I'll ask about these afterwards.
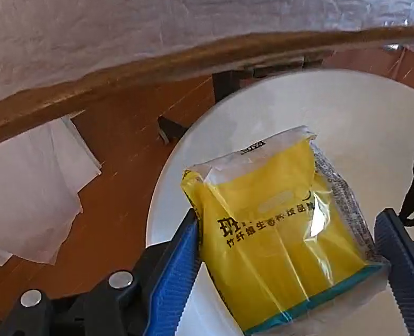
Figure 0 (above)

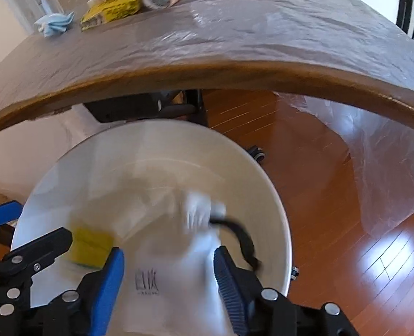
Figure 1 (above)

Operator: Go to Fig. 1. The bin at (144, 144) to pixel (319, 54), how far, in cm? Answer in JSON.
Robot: {"result_cm": 18.7}
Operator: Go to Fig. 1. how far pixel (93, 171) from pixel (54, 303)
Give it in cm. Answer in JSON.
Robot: {"result_cm": 19.8}
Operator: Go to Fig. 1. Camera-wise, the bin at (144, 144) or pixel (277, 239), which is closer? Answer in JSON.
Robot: {"result": "pixel (277, 239)"}
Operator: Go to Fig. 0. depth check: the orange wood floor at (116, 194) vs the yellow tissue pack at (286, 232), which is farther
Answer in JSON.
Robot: {"result": "orange wood floor"}
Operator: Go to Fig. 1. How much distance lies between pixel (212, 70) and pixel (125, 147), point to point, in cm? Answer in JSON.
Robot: {"result_cm": 16.3}
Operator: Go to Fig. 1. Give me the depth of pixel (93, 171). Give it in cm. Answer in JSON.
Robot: {"result_cm": 23.2}
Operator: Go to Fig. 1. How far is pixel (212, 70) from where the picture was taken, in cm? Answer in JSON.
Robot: {"result_cm": 9.8}
